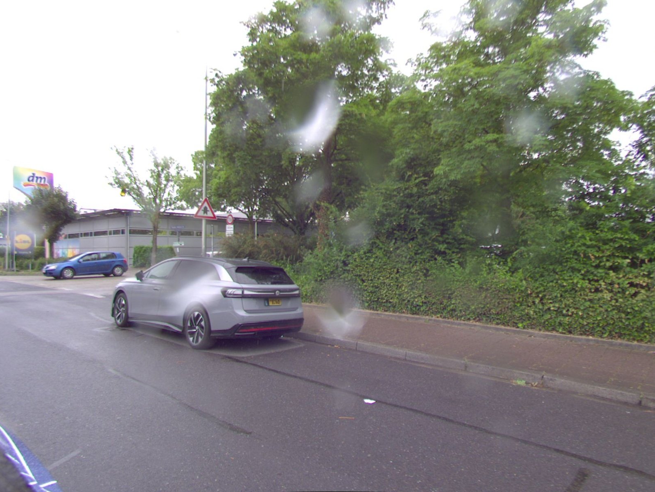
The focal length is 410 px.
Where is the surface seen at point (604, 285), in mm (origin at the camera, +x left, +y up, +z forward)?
(-4599, -635, 6650)

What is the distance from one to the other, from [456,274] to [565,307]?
7.10 feet

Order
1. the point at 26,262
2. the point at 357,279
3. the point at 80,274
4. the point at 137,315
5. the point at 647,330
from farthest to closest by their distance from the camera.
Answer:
the point at 26,262 → the point at 80,274 → the point at 357,279 → the point at 137,315 → the point at 647,330

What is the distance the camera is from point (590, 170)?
7.26 m

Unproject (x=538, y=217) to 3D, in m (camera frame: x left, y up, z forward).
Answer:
(-4.38, 0.57, 8.32)

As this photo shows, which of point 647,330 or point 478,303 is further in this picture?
point 478,303

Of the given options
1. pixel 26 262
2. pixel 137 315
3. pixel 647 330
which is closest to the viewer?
pixel 647 330

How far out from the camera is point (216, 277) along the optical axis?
22.7ft

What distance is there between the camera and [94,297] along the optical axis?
604 inches

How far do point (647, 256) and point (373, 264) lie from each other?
5.21 m

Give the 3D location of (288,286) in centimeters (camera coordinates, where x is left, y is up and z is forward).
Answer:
(66, -68, 712)

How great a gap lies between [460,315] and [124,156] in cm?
2960

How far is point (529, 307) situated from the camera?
7373mm

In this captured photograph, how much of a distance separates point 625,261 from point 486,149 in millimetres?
3305

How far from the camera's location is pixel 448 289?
335 inches

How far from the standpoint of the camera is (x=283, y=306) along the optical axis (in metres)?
7.01

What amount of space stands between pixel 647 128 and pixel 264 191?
14049mm

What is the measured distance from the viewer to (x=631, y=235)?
650 centimetres

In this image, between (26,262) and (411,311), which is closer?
(411,311)

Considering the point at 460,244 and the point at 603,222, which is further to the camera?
the point at 460,244

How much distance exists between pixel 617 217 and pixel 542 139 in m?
1.80

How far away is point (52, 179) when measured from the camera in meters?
36.8

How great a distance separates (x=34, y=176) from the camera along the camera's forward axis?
35673 mm
